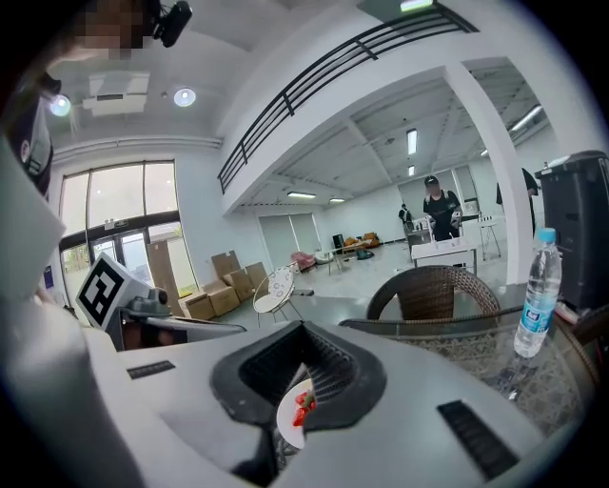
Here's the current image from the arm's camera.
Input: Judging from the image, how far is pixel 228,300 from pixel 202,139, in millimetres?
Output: 4311
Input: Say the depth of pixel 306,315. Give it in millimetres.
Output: 1705
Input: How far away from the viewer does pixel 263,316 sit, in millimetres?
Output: 1998
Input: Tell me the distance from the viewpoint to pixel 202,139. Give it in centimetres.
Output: 292.0
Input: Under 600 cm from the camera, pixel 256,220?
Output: Yes.
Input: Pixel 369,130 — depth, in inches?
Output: 77.0
